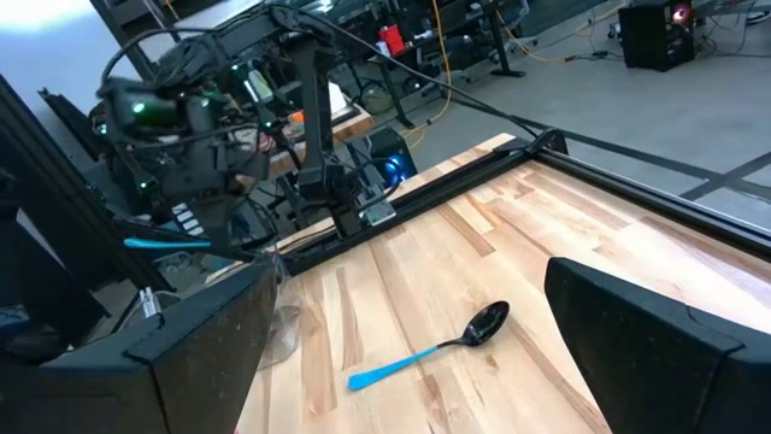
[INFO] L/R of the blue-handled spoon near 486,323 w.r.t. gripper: right
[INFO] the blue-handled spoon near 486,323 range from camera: 43 cm
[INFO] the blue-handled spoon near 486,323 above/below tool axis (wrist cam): down: 21 cm
